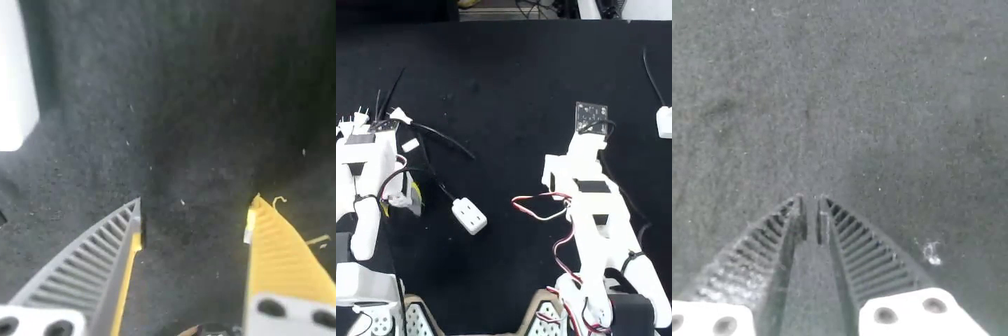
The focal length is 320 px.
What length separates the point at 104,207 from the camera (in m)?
0.14

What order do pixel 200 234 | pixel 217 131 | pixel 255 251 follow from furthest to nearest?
pixel 200 234, pixel 217 131, pixel 255 251

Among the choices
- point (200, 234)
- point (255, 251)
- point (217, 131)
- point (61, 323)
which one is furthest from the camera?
point (200, 234)

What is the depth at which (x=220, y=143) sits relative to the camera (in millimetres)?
120

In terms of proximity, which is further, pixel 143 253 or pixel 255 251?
pixel 143 253

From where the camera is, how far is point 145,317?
0.628ft

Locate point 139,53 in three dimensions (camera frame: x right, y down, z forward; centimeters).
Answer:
(-0.9, -3.6, 10.0)

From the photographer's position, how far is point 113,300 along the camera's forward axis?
3.43 inches

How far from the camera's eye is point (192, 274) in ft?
0.55

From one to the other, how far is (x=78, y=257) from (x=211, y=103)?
0.07 meters

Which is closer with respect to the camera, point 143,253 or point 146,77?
point 146,77

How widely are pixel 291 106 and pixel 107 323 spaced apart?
0.293 ft

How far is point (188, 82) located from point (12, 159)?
2.87 inches

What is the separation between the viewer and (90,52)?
0.328 ft

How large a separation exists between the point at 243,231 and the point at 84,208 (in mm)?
73

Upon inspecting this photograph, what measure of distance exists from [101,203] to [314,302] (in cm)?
9.0

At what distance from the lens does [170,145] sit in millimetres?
120

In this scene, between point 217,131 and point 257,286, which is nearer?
point 257,286

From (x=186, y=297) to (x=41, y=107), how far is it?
0.417 ft

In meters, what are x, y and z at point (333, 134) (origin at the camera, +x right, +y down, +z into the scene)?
(0.062, -0.012, 0.118)

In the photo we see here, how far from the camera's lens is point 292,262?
9.1 centimetres

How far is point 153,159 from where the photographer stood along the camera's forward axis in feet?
0.41

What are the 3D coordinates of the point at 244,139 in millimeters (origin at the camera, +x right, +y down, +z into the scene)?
(29, -11, 119)
